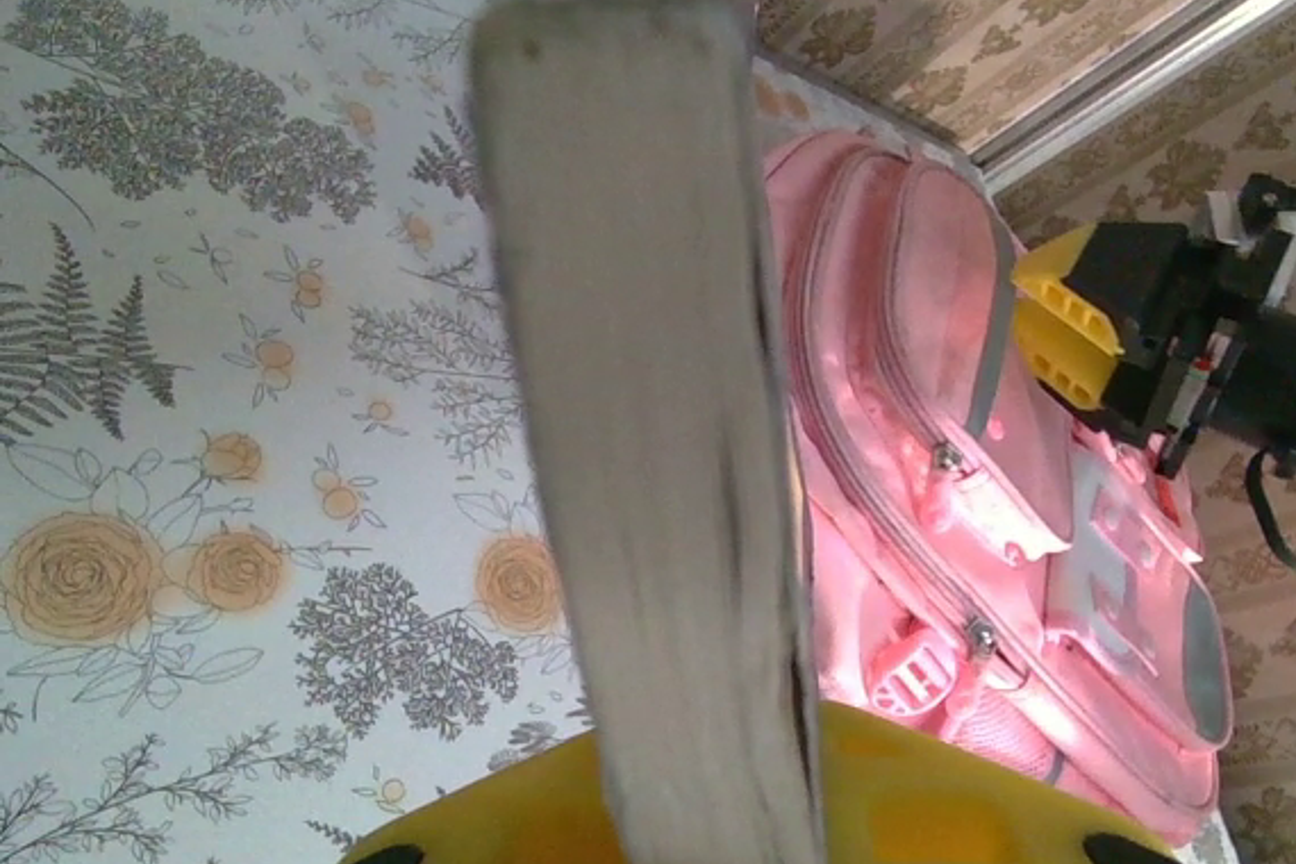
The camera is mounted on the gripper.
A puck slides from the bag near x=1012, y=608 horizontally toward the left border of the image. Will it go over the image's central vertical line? Yes
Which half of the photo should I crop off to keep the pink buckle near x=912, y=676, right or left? Left
